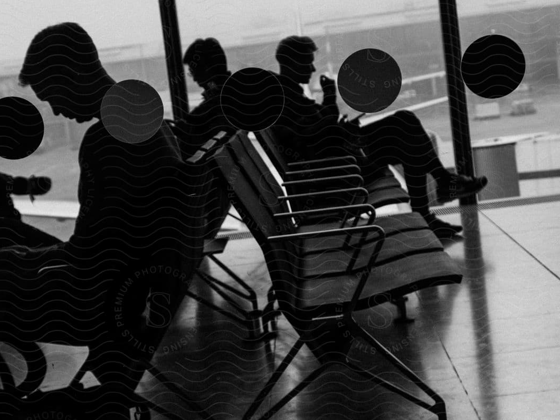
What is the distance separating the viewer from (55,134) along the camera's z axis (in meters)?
3.89

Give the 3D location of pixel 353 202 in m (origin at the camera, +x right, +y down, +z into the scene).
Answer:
(0.29, -0.03, 3.49)

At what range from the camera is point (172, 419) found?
7.37 feet

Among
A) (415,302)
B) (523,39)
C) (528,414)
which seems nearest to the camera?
(523,39)

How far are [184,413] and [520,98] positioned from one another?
5.07ft

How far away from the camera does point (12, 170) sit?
442 cm

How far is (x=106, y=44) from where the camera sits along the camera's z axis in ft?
11.4

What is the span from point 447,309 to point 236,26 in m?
1.66

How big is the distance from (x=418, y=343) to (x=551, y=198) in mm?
1610

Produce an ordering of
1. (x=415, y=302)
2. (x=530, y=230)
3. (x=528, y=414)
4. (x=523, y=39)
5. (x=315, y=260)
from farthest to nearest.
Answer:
(x=530, y=230)
(x=415, y=302)
(x=315, y=260)
(x=528, y=414)
(x=523, y=39)

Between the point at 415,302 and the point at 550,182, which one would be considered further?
the point at 550,182

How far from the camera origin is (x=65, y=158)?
4328mm

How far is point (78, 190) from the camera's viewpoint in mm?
2201

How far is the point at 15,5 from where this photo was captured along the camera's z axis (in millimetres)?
3513

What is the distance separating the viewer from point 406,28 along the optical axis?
257cm

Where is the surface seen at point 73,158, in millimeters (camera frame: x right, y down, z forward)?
(-990, -247, 4191)

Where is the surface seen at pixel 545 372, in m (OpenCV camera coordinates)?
(0.74, 0.45, 2.51)

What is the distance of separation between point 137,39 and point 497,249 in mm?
1848

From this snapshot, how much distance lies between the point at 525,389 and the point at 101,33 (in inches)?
80.1

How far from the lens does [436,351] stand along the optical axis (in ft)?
9.41

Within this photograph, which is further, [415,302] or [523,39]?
[415,302]

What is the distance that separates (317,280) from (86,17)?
153cm

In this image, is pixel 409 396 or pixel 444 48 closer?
pixel 444 48
